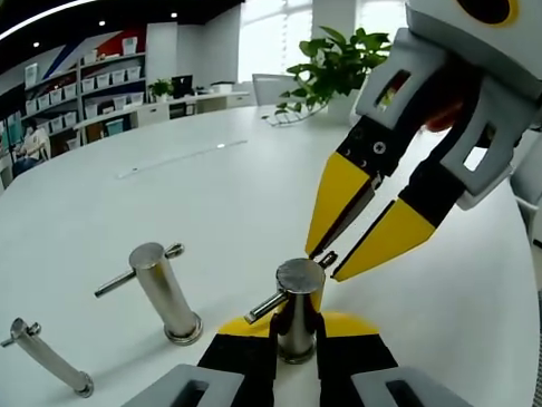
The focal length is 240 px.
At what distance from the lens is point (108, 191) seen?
12.35 inches

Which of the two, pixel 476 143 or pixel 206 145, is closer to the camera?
pixel 476 143

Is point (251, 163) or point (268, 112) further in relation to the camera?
point (268, 112)

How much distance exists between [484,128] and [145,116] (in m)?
2.868

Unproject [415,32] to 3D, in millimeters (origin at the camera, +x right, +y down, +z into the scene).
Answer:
(70, -87, 78)

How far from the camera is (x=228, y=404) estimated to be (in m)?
0.044

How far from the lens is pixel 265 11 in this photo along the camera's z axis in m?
2.985

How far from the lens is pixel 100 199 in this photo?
0.293m

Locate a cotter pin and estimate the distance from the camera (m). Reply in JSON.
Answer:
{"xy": [121, 281], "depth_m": 0.089}

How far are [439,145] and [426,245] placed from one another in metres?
0.156

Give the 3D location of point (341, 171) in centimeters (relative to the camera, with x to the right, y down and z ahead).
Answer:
(3.0, -1.4, 9.8)

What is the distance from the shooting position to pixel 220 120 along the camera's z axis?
0.815m

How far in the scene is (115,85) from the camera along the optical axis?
347.2cm

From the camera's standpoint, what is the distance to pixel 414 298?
143 millimetres

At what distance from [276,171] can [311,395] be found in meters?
0.306

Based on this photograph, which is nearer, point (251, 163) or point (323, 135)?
point (251, 163)

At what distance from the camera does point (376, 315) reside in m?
0.136

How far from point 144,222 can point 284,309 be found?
20.9 centimetres
